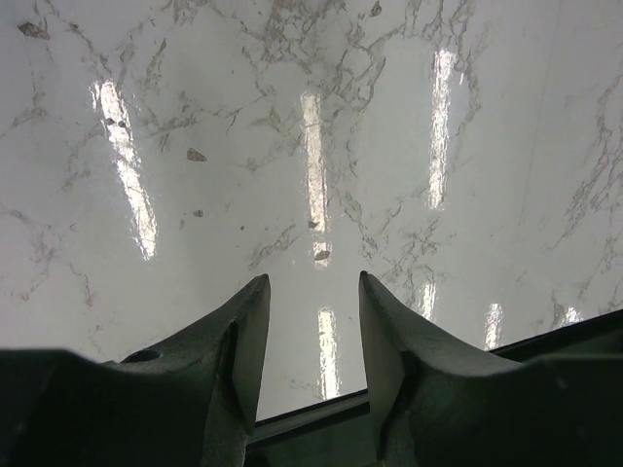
Guess how far pixel (585,168) is from the lens. No need to be exact. Tell me briefly.
=> Somewhere near 0.31 m.
How much distance lies between pixel (482,67) and pixel (39,53), point to point? No need to be exact. Answer in a sentence.
=> They're about 0.24 m apart.
For this image, determine the depth of pixel (39,53). No need to be exact. Tell me briefly.
=> 0.17 m, roughly.
Quick one: depth of pixel (246,404)? No need to be exact. Tell me briefly.
=> Depth: 0.10 m.
camera to pixel (482,67) distance pls
No need to be exact. Answer in a sentence.
=> Pixel (482,67) sits about 0.24 m away.
Next: pixel (193,40) or pixel (463,31), which is closer to the camera? Answer in a sentence.
=> Pixel (193,40) sits closer.
how far away is pixel (82,279) from the camera in this shot
No need to be exact. Answer in a sentence.
=> I'd estimate 0.22 m.
